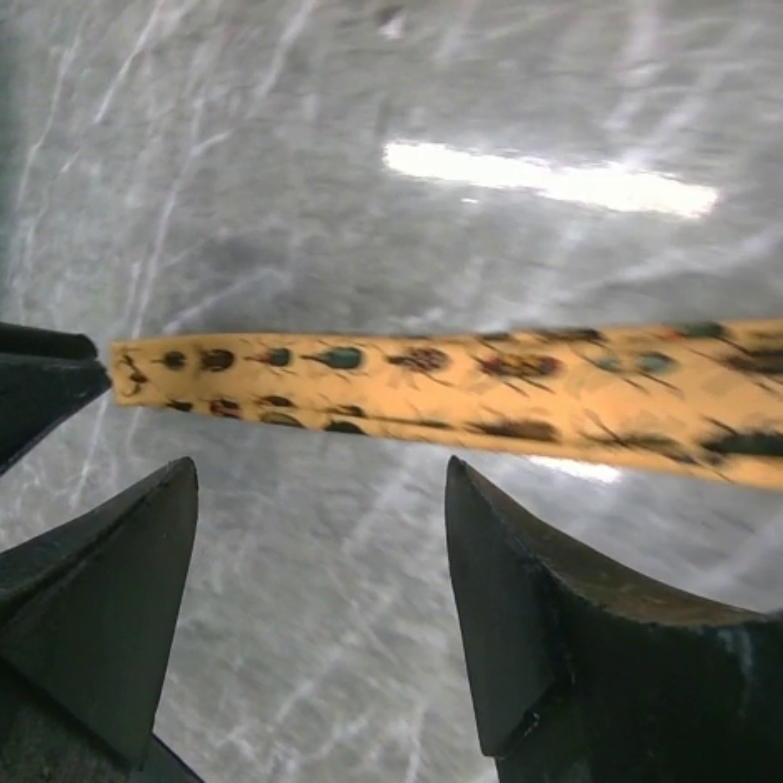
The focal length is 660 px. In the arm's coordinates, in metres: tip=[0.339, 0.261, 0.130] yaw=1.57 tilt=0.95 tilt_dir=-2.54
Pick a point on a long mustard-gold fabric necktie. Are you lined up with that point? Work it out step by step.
Long mustard-gold fabric necktie: at (752, 400)
Where the gripper would land, going straight down: (509, 417)
Error right in the picture ≈ 0.072 m
Error up in the picture ≈ 0.013 m
Picture right, in the arm's axes = (cos(yaw), sin(yaw)) = (cos(1.57), sin(1.57)) = (0.001, 1.000)
Picture up, in the arm's axes = (-sin(yaw), cos(yaw)) = (-1.000, 0.001)
Move = error right × picture right + error up × picture up = 0.072 × (0.001, 1.000) + 0.013 × (-1.000, 0.001) = (-0.013, 0.072) m
New position = tip + move = (0.339, 0.261) + (-0.013, 0.072) = (0.326, 0.333) m
Distance to move = √((-0.013)² + 0.072²) = 0.073 m
Lined up (within 0.02 m)? 0.073 ≥ 0.02, so no
